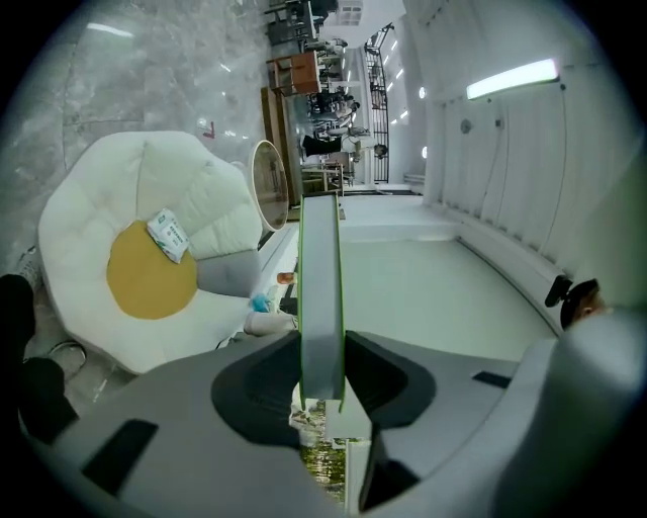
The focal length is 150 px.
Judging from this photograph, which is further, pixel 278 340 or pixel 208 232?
pixel 208 232

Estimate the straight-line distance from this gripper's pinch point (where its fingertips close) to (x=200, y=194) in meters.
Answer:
0.70

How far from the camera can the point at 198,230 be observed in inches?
22.36

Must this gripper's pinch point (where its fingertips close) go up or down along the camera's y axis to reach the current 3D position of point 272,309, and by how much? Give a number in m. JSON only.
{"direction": "down", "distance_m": 0.268}

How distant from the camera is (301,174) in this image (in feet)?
8.76

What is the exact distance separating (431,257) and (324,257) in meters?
1.73

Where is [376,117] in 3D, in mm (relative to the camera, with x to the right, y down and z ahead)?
(1812, -4782, 4015)

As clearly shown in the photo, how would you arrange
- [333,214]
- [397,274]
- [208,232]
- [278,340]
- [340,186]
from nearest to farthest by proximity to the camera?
[278,340] < [333,214] < [208,232] < [397,274] < [340,186]

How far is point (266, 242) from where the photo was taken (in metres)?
1.58

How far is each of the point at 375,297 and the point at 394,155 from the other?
5.38m

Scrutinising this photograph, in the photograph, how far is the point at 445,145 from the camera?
6.326 ft

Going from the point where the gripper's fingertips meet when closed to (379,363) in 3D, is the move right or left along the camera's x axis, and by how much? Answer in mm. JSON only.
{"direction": "right", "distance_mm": 19}

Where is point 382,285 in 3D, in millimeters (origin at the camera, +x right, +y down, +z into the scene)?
(460, 228, 1141)

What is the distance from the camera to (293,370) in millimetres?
81

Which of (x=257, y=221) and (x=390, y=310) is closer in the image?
(x=257, y=221)

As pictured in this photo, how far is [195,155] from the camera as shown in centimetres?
40.0

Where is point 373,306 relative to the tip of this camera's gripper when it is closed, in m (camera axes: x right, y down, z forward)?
(0.326, 0.279, 0.864)

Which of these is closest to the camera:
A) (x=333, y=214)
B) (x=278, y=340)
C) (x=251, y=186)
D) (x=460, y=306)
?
(x=278, y=340)

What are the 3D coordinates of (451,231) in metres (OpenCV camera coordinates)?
(1.751, -0.352, 1.727)

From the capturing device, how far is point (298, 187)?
8.466 ft

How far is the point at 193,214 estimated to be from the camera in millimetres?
511

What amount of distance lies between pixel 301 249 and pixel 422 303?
1127mm

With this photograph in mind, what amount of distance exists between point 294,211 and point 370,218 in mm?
1218

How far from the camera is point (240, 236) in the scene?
68.9 cm

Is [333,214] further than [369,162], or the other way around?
[369,162]

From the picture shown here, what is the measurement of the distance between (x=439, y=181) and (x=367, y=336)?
3390 mm

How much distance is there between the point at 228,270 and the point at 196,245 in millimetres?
194
